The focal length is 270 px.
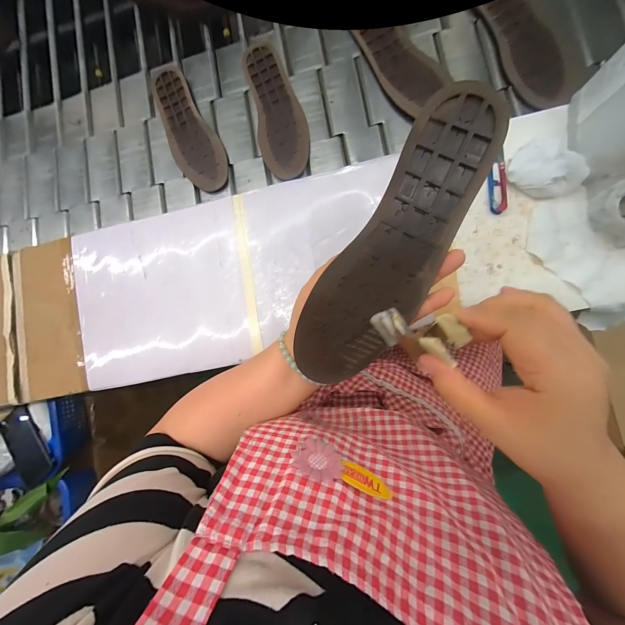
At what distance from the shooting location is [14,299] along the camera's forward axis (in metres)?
0.446

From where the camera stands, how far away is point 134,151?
493mm

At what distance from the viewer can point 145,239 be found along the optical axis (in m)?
0.427

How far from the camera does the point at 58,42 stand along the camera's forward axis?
535 millimetres

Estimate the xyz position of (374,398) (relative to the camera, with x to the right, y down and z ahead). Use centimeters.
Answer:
(8.5, 11.8, 37.3)

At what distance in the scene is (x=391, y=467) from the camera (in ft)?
0.728

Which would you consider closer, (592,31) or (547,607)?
(547,607)

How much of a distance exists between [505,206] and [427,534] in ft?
1.186

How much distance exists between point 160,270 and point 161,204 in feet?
0.475

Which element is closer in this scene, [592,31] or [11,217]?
[592,31]

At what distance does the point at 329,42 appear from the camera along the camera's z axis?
1.504 ft

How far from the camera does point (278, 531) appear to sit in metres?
0.166

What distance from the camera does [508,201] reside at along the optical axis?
342 mm

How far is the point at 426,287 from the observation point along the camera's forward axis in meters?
0.224

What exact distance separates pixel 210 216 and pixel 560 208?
1.533ft

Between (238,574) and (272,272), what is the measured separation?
0.307 meters

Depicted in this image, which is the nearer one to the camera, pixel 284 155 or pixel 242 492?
pixel 242 492

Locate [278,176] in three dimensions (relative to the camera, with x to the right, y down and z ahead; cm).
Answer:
(-5.5, -22.2, 44.5)

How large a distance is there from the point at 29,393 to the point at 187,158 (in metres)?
0.457

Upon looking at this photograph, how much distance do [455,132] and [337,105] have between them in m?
0.328

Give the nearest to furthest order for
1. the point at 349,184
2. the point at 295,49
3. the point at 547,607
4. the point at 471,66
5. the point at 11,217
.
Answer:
1. the point at 547,607
2. the point at 349,184
3. the point at 471,66
4. the point at 295,49
5. the point at 11,217

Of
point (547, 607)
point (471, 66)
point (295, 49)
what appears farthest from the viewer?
point (295, 49)

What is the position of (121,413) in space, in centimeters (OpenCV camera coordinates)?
(-52.4, 27.6, 74.9)
